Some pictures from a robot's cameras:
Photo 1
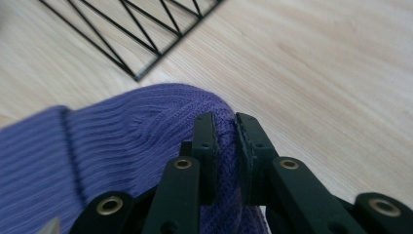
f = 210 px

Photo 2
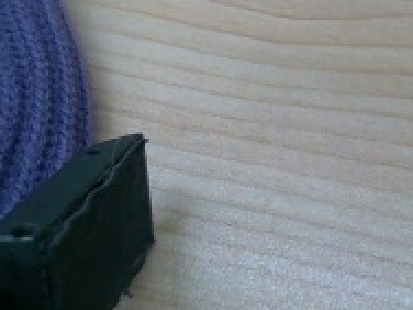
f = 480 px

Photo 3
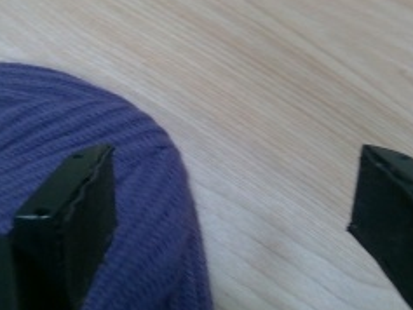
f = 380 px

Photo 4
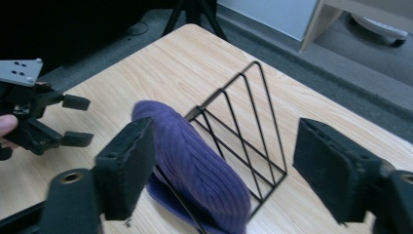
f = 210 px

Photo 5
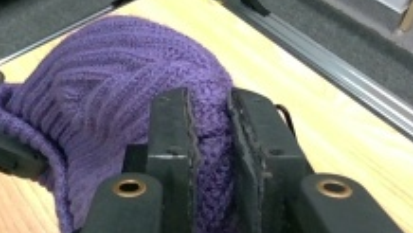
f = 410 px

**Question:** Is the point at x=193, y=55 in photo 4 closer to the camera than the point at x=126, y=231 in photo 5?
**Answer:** no

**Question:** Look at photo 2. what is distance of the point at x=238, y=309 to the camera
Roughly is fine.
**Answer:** 4 inches

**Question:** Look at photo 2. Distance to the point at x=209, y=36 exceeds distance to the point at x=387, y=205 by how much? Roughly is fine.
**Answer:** 1 inch

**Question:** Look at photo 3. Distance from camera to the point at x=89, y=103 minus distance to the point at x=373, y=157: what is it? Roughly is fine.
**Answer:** 3 inches

